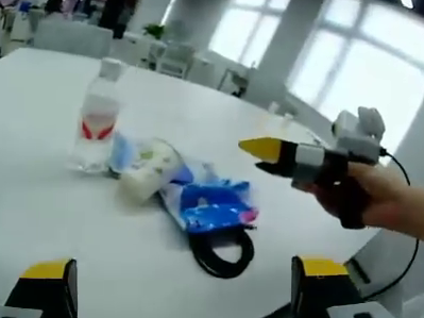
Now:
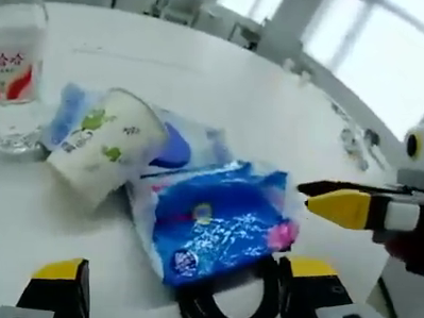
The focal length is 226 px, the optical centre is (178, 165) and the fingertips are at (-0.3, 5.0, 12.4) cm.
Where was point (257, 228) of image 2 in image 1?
[233, 211]
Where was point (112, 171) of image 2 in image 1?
[157, 181]
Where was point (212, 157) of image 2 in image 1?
[206, 179]
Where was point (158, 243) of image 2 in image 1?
[182, 214]
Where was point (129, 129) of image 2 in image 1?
[166, 159]
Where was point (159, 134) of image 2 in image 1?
[179, 163]
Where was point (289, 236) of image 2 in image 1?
[252, 216]
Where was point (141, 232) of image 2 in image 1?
[173, 212]
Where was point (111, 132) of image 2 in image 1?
[157, 161]
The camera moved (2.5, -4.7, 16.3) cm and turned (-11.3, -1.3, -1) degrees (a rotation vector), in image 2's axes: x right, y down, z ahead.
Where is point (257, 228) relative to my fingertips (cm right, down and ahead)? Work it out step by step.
In image 1: (233, 211)
Lens distortion: small
Corrected for the turn = (233, 211) rotated by (11.3, 1.3, 1) degrees = (237, 167)
Parallax in y = 167 − 228 = -61 px
Pixels from centre = 167 − 165 = 2 px
Depth = (focal length × move down − pixels from centre × move ahead) / parallax = (226 × (-4.7) − 2 × 16.3) / (-61) = (-1062.2 − 32.6) / (-61) = -1094.8 / (-61) = 17.9 cm
Right of the camera ≈ 6.8 cm
Down from the camera ≈ 5.3 cm
From the fingertips = (right, down, depth) − fingertips = (6.8, 5.3, 17.9) − (-0.3, 5.0, 12.4) = (7.1, 0.3, 5.5) cm
Is that point where the fingertips would close? no
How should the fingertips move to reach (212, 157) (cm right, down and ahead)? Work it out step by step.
In image 1: (206, 179)
Lens distortion: small
Corrected for the turn = (206, 179) rotated by (11.3, 1.3, 1) degrees = (212, 135)
Parallax in y = 135 − 157 = -22 px
Pixels from centre = 135 − 165 = -30 px
Depth = (focal length × move down − pixels from centre × move ahead) / parallax = (226 × (-4.7) − (-30) × 16.3) / (-22) = (-1062.2 − (-489)) / (-22) = -573.2 / (-22) = 26.1 cm
Right of the camera = (x − centre x) × depth / focal length = (212 − 178) × 26.1 / 226 = 3.9 cm
Down from the camera = (y − centre y) × depth / focal length = (157 − 165) × 26.1 / 226 = -0.9 cm
From the fingertips = (right, down, depth) − fingertips = (3.9, -0.9, 26.1) − (-0.3, 5.0, 12.4) = (4.2, -5.9, 13.7) cm
Is that point where the fingertips would close? no
